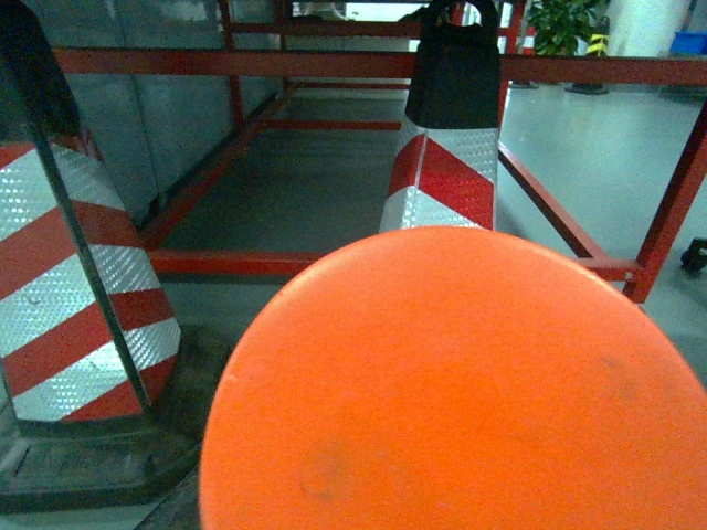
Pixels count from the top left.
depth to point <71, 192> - 53.1 centimeters
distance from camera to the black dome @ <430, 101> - Not in frame
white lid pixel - Not found
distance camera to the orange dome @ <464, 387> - 7.0 centimeters
